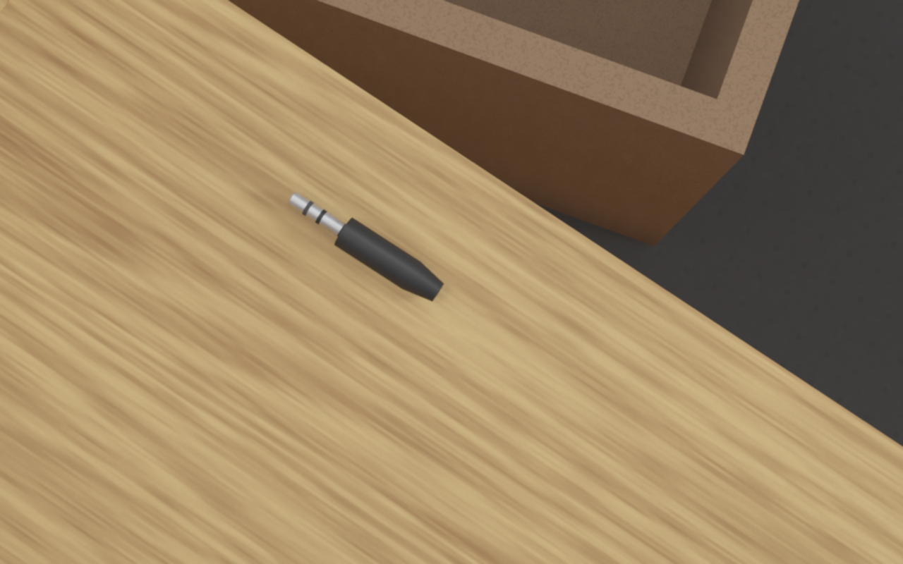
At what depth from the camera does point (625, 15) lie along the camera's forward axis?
0.702 m

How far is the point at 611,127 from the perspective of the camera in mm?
506

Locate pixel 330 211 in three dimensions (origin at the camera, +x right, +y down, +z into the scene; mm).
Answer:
(-27, -16, 395)

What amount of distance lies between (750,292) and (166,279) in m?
0.351

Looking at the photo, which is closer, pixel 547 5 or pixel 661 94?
pixel 661 94

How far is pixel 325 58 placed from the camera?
56.0 centimetres

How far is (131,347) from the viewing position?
39.2 centimetres

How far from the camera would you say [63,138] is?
0.397 m

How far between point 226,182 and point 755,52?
0.162 m

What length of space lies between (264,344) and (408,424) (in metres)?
0.036

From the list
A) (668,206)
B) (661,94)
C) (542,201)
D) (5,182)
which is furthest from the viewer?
(542,201)

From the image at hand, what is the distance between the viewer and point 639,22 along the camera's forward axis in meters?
0.702

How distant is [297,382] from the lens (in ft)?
1.284

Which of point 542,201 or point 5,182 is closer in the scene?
point 5,182

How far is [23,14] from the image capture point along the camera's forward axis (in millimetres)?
399

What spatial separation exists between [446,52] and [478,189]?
0.333 ft

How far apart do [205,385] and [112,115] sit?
0.210ft

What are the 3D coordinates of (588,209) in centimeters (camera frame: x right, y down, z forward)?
(5.2, -2.7, 66.6)

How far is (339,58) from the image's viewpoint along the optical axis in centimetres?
55.1

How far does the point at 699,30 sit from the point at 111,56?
0.353 m

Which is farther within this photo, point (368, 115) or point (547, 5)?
point (547, 5)

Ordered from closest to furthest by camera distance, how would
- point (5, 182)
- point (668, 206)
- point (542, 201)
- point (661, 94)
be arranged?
point (5, 182) < point (661, 94) < point (668, 206) < point (542, 201)

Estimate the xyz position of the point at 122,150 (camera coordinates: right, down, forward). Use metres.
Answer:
(-0.074, -0.029, 0.396)
